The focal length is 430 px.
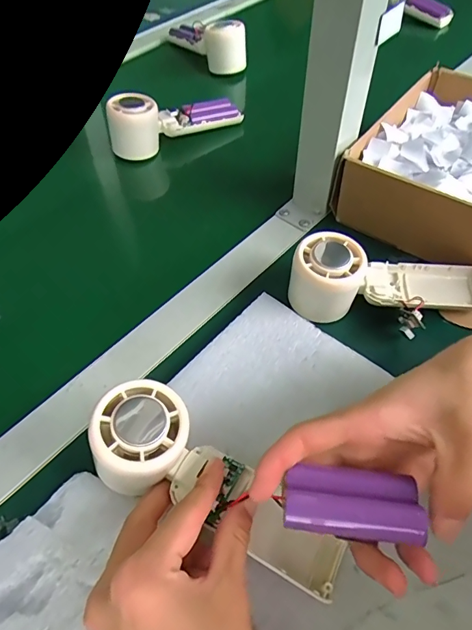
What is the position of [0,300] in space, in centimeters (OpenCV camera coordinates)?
(-49.9, -3.1, 91.9)

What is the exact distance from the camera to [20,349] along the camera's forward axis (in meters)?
0.946

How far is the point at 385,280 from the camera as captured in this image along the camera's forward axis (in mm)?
357

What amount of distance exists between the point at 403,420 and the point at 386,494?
0.123ft

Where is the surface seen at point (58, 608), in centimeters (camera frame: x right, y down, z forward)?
(-10.0, 16.5, 24.4)

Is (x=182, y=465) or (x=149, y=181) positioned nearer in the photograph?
(x=182, y=465)

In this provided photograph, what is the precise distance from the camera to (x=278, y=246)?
42.3cm

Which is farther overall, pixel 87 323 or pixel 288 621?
pixel 87 323

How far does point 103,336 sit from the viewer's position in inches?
40.18

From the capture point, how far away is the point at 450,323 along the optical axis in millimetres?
363

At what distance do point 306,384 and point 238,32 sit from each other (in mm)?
526

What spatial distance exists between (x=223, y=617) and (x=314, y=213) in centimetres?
35.5

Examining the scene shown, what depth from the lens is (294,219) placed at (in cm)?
43.7

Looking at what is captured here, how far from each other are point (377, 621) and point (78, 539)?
17.8cm

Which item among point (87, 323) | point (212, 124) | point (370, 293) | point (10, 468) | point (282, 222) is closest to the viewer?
point (10, 468)

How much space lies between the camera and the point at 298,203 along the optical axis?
0.449 m

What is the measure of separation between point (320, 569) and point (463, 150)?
1.240ft

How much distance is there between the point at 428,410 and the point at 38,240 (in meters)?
0.906

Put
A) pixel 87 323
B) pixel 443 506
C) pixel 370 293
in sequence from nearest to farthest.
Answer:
1. pixel 443 506
2. pixel 370 293
3. pixel 87 323

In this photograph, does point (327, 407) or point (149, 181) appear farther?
point (149, 181)

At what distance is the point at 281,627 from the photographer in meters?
0.238

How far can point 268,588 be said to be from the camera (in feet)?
0.807

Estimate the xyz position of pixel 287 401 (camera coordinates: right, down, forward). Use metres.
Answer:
(0.038, 0.064, 0.319)
